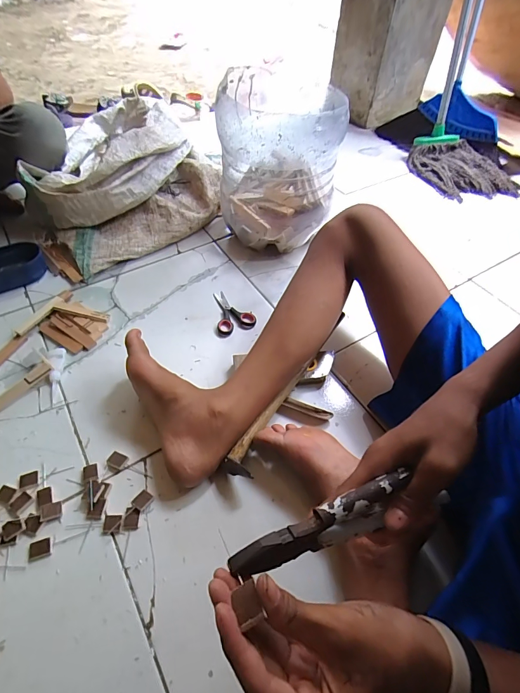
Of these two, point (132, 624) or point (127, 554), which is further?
point (127, 554)

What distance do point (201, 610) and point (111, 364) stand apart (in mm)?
388

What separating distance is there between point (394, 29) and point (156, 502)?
1345mm

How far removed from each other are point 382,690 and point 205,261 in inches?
28.23

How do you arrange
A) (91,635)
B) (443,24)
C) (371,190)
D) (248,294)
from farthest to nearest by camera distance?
(443,24) > (371,190) > (248,294) > (91,635)

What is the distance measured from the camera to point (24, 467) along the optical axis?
0.505 meters

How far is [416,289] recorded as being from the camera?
1.791ft

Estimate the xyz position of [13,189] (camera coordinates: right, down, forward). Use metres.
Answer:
(-0.588, -0.374, 0.860)

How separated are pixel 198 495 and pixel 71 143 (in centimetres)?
86.0

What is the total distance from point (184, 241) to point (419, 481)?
2.304 feet

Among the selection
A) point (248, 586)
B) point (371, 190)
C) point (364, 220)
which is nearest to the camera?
point (248, 586)

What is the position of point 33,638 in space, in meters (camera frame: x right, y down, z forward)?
(-0.245, 0.317, 0.391)

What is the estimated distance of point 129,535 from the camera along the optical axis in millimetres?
455

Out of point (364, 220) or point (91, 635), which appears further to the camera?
point (364, 220)

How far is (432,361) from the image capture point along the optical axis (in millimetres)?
487

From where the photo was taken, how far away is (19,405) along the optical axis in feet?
1.847

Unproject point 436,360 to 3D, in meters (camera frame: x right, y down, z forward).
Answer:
(0.237, 0.018, 0.484)

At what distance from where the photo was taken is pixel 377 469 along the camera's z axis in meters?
0.294

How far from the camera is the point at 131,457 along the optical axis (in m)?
0.517

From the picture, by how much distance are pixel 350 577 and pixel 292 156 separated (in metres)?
0.617

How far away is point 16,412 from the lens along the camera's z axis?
555mm

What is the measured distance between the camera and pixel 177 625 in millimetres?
400
